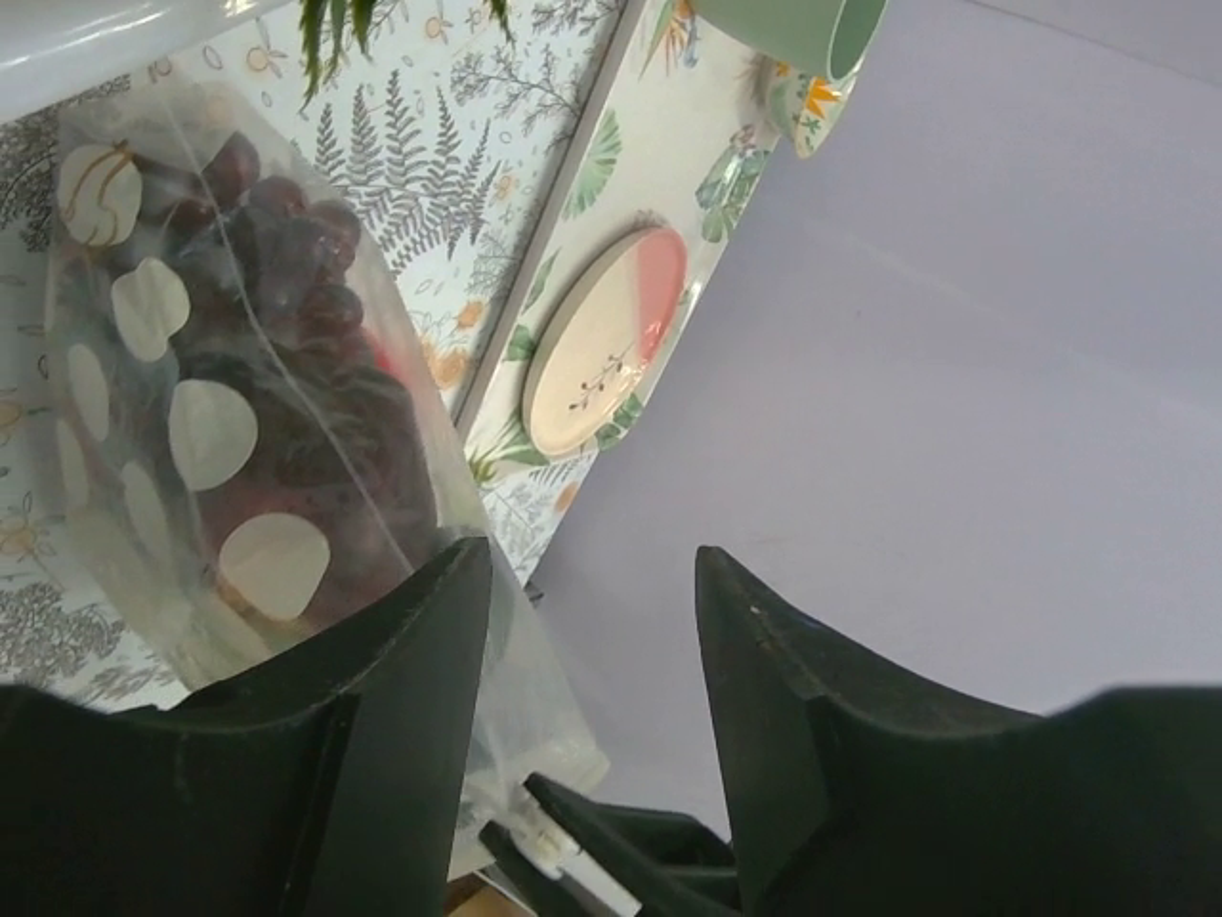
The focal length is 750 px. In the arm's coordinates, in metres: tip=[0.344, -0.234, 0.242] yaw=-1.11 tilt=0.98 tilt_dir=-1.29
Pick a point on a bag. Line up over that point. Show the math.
Bag: at (260, 449)
Where the gripper would land: (135, 266)
Gap right in the image ≈ -0.015 m, after correcting for the viewing angle (in raw pixels, the point is right of the landing spot)
Gap up in the image ≈ -0.023 m
Image right, in the arm's axes = (cos(yaw), sin(yaw)) = (cos(-1.11), sin(-1.11)) = (0.445, -0.896)
Image up, in the arm's axes = (-sin(yaw), cos(yaw)) = (0.896, 0.445)
Move = gap right × image right + gap up × image up = -0.015 × (0.445, -0.896) + (-0.023) × (0.896, 0.445) = (-0.027, 0.003) m
Target = tip + move = (0.344, -0.234) + (-0.027, 0.003) = (0.317, -0.231) m
Distance to move = √((-0.027)² + 0.003²) = 0.027 m
Lined up before the move (within 0.02 m)? 0.027 ≥ 0.02, so no
